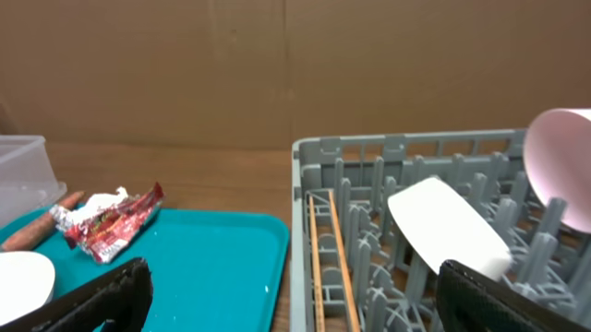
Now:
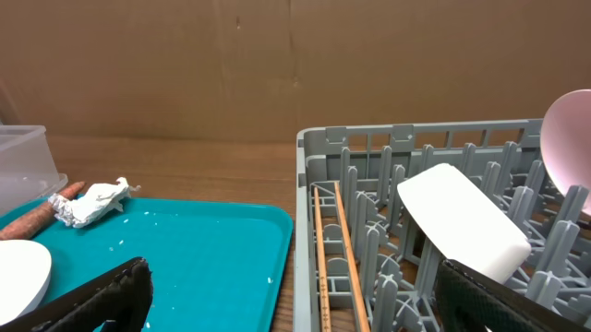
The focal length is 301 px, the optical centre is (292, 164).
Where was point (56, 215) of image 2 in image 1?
[57, 226]
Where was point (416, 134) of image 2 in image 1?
[407, 144]
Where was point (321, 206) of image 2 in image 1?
[316, 215]
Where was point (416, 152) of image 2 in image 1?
[407, 161]
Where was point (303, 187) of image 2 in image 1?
[298, 200]
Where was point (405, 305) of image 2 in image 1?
[396, 314]
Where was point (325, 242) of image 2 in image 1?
[320, 251]
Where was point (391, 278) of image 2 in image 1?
[380, 291]
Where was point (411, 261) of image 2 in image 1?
[402, 269]
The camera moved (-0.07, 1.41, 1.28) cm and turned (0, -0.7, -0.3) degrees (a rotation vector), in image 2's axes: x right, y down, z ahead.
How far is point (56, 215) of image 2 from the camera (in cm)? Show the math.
In image 1: (57, 226)
Lens distortion: small
With the camera's turn undone = (57, 226) rotated by (0, 0.7, 0.3) degrees = (63, 224)
Disparity in y = 224 - 215 = 9 px, too small to triangulate
Depth ≈ 39.7 cm
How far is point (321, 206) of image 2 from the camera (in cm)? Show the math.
In image 1: (316, 215)
Lens distortion: small
With the camera's turn undone = (316, 215) rotated by (0, 0.7, 0.3) degrees = (319, 215)
Disparity in y = 215 - 206 = 9 px, too small to triangulate
Depth ≈ 39.4 cm
